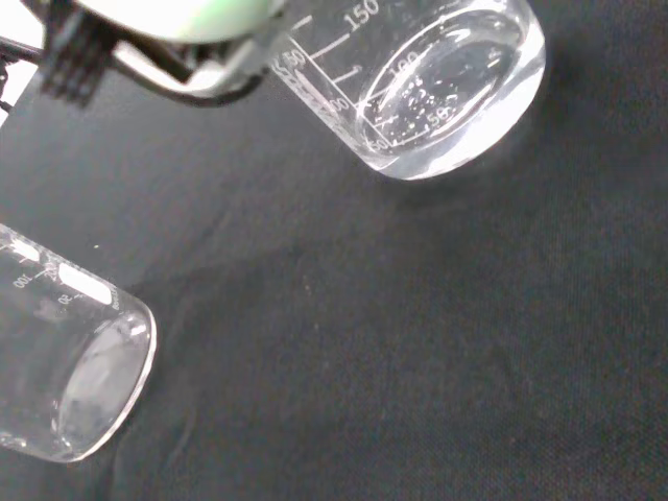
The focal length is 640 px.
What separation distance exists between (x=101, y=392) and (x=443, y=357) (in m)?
0.123

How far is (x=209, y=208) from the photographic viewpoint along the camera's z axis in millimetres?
264

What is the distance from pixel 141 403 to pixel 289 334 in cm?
6.7

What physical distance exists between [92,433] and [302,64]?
5.52 inches

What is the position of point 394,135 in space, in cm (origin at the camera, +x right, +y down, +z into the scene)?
(1.6, -3.2, 17.4)

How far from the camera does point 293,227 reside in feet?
0.714

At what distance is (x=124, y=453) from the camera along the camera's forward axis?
210mm

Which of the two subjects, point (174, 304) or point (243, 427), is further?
point (174, 304)

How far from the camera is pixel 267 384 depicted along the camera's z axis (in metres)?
0.184

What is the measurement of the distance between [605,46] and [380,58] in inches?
2.46

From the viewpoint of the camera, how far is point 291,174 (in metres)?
0.237

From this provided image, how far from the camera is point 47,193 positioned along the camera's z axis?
415mm

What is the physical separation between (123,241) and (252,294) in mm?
115

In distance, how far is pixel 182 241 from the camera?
0.866 ft

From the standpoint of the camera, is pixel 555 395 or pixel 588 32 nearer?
pixel 555 395

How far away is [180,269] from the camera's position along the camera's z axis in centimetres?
25.2

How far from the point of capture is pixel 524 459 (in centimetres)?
12.5

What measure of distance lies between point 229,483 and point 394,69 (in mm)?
117

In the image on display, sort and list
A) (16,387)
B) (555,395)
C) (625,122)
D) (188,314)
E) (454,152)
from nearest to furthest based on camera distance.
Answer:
(555,395) → (625,122) → (454,152) → (16,387) → (188,314)

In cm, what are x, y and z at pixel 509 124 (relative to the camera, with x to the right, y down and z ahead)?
(4.6, -3.4, 17.1)

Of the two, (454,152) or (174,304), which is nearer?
(454,152)

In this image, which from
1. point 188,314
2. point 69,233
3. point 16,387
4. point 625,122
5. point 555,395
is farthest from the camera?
point 69,233

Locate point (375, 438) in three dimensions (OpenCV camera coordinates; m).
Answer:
(0.009, 0.044, 0.150)
